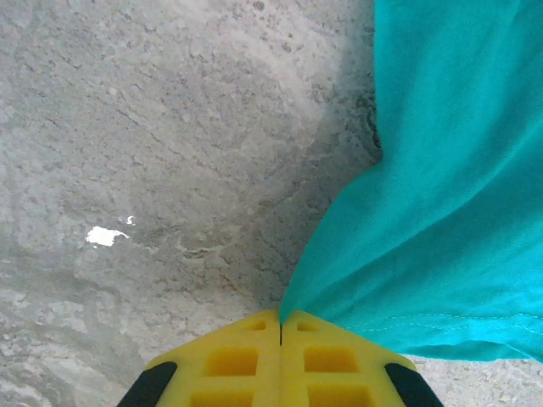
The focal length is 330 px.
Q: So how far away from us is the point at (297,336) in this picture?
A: Roughly 0.074m.
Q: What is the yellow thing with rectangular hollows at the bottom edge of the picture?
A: It is the pair of gripper fingers.
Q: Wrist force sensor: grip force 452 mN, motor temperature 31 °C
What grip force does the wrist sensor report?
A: 452 mN
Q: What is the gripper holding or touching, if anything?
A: A corner of the teal fabric
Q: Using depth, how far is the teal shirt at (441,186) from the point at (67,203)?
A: My estimate is 0.108m.
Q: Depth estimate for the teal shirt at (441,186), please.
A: The teal shirt at (441,186) sits about 0.101m away.
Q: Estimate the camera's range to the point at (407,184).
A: Estimated at 0.098m.
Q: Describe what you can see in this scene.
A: A piece of teal fabric with a stitched hem lies on a mottled grey, stone-like surface. A yellow gripper reaches in from the bottom edge and meets a corner of the fabric. There is a small bright patch of reflected light on the left.
